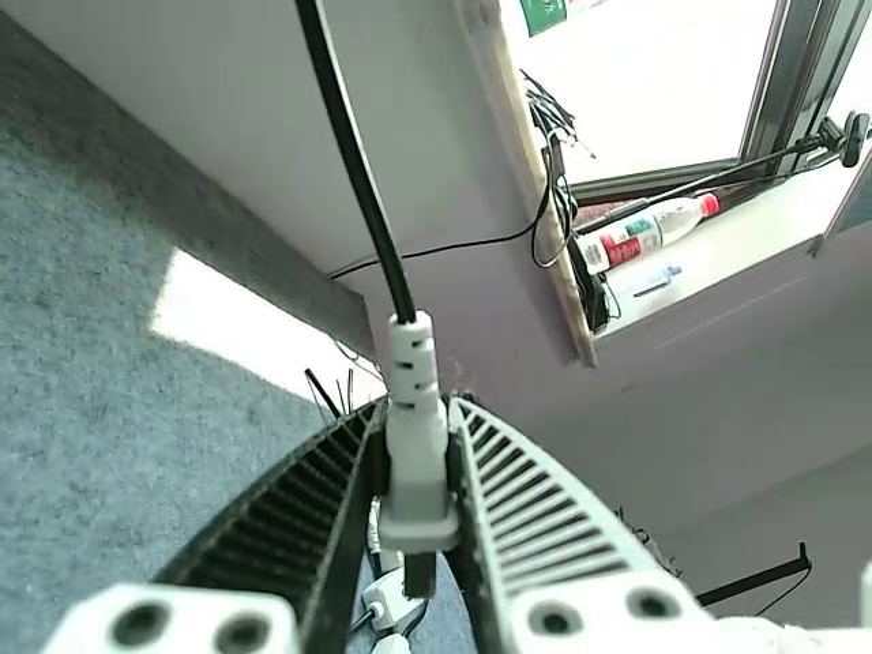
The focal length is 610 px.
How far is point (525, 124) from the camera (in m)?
0.499
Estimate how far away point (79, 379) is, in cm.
28.7
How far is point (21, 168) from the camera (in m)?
0.313
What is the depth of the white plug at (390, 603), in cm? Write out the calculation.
Physical size ≈ 2.8 cm
Opposite edges: (377, 581), (400, 619)
Apparent size = √((400 − 377)² + (619 − 581)²) = 44 px
Distance = focal length × physical size / apparent size = 610 × 2.8 / 44 = 38.8 cm
